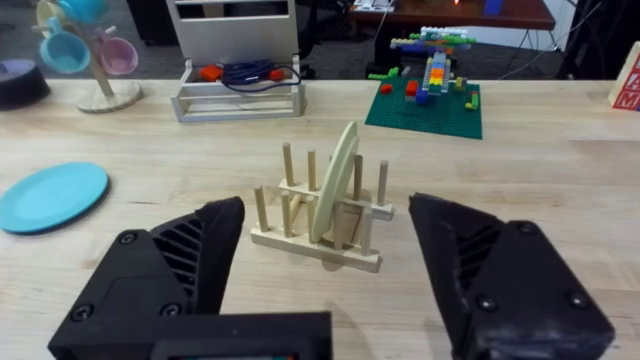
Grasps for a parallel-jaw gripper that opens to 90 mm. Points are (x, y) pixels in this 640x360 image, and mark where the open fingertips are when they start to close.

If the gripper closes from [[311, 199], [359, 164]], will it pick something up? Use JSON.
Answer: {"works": false, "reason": "slips"}

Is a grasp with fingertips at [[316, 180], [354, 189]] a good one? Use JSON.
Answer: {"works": true}

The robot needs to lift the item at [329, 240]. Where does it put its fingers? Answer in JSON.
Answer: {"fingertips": [[318, 180], [361, 171]]}

